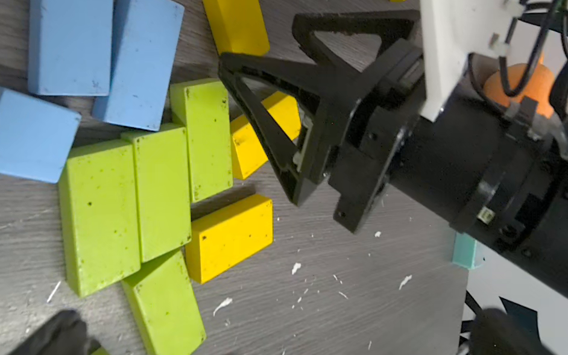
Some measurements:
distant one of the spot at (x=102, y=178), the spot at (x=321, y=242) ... The spot at (x=321, y=242)
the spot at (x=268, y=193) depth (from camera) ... 293 mm
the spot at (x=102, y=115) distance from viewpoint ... 176 mm
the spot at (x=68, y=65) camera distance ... 158 mm
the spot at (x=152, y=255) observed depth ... 211 mm
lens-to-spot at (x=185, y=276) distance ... 231 mm
